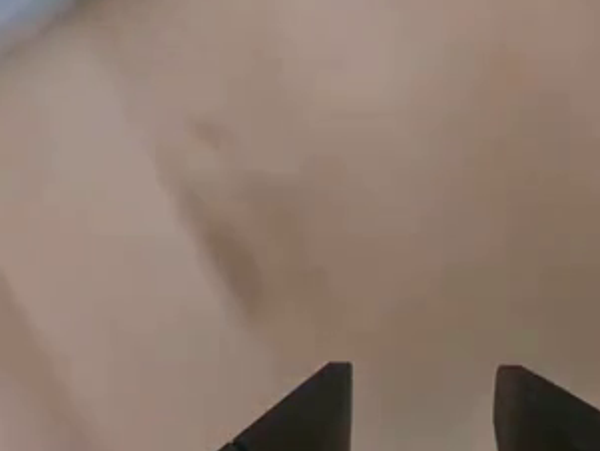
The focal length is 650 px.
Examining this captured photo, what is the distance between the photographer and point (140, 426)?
13.7cm

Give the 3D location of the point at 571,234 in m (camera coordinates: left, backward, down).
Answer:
(-0.047, -0.108, 0.001)

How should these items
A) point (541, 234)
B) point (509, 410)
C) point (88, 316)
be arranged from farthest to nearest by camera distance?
point (88, 316) → point (541, 234) → point (509, 410)

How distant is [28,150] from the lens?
5.33 inches

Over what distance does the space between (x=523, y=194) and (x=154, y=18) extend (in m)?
0.07

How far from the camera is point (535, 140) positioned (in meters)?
0.11

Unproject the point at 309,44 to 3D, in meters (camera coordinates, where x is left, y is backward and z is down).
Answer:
(-0.002, -0.117, -0.031)

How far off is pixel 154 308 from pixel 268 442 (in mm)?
63

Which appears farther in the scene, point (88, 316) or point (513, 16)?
point (88, 316)

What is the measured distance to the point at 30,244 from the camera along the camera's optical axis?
138 millimetres

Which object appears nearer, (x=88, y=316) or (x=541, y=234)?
(x=541, y=234)

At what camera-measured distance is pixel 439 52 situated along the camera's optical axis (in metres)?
0.11

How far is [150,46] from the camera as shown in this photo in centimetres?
12.5

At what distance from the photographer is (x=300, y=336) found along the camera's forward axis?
0.12m

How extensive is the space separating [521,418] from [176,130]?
0.08 metres

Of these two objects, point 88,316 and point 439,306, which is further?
point 88,316

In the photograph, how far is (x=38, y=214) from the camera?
137 mm

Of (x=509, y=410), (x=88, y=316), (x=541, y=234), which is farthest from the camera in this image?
(x=88, y=316)

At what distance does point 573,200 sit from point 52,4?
0.10m

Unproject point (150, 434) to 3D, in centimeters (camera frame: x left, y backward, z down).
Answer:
(3.1, -13.7, 4.4)

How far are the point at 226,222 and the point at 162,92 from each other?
2.7 cm

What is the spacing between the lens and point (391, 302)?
0.12 meters

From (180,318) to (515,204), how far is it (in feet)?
0.22
